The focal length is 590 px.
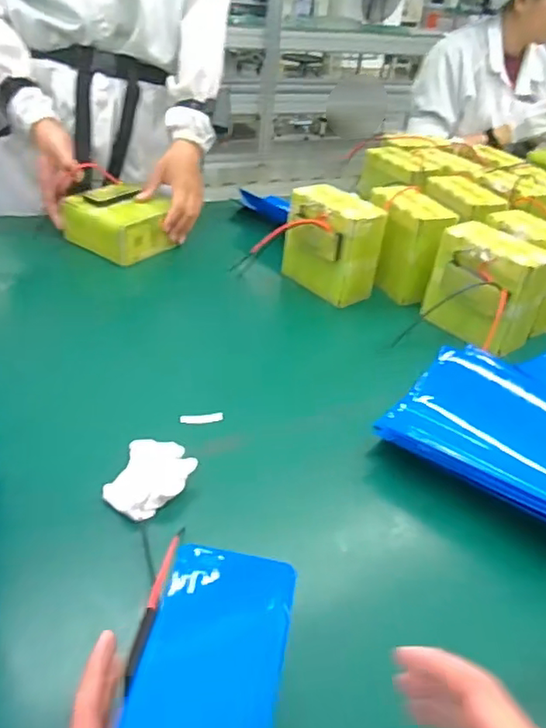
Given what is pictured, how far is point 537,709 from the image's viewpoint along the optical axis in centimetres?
45.2

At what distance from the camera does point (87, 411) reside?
64.1 centimetres

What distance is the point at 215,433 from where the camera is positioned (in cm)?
64.5

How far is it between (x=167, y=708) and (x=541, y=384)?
2.534 feet

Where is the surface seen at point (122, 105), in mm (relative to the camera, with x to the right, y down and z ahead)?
(-264, -454, 1035)

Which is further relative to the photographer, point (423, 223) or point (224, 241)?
point (224, 241)

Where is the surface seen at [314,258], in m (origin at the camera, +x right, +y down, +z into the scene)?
(0.064, -0.162, 0.907)

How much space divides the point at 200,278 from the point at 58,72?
0.44 meters

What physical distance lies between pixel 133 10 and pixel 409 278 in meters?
0.62

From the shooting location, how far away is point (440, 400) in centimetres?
74.3

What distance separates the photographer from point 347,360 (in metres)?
0.79

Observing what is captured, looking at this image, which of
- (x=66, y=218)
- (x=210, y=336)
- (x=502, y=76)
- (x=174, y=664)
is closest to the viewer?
(x=174, y=664)

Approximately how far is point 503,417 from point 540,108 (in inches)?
44.70

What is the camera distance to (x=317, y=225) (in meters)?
0.87

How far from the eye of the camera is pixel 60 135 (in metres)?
0.93

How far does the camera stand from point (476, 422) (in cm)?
72.1

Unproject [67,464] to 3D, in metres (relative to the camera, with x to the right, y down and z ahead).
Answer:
(-0.204, 0.099, 0.583)

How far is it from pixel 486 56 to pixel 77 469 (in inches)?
57.81

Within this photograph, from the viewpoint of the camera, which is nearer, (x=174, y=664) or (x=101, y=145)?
(x=174, y=664)

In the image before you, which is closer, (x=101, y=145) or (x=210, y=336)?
(x=210, y=336)

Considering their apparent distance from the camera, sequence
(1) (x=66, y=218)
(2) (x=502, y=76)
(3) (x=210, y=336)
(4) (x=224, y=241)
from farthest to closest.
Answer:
(2) (x=502, y=76) → (4) (x=224, y=241) → (1) (x=66, y=218) → (3) (x=210, y=336)

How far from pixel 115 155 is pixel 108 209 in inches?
7.14

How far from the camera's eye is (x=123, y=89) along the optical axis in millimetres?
1020
